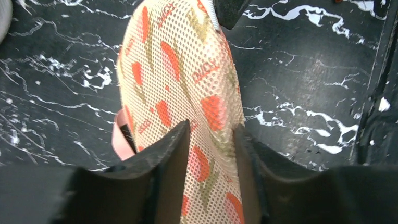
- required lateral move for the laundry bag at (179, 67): Left
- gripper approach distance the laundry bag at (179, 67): 33 millimeters
